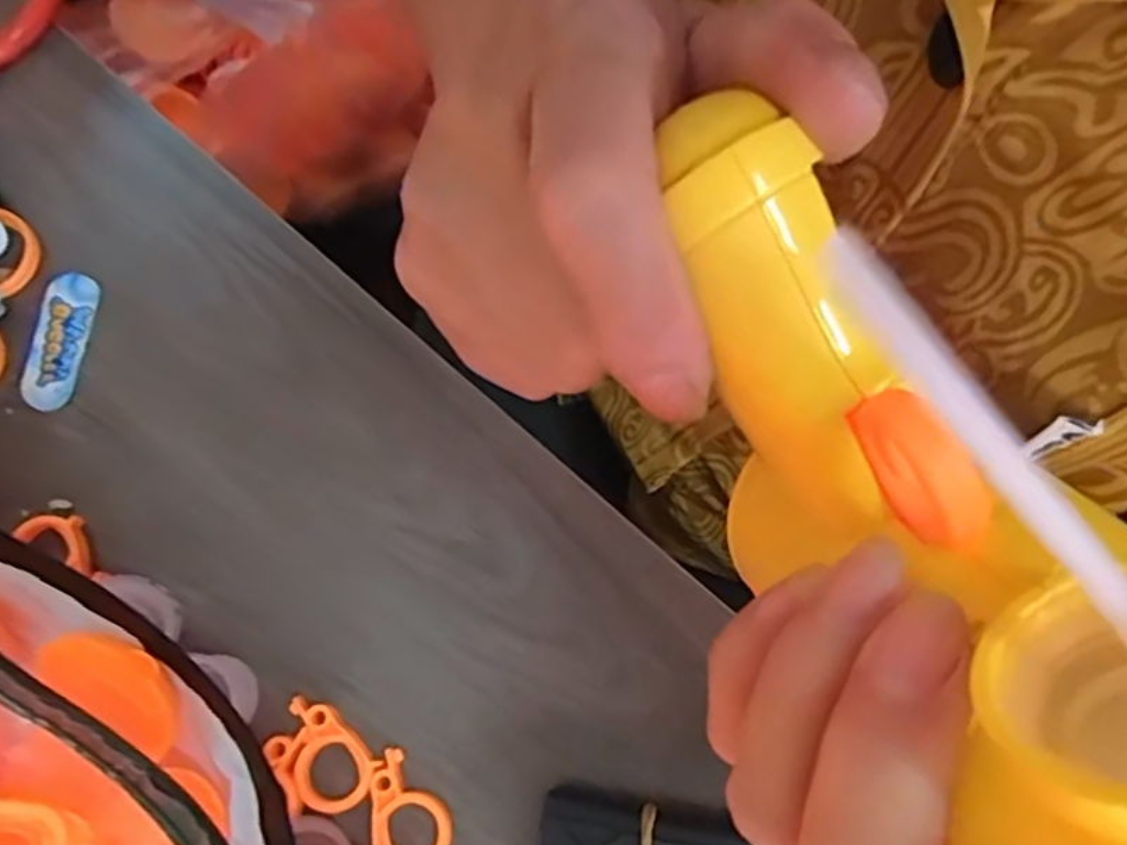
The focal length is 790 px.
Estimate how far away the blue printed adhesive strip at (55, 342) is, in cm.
28.3
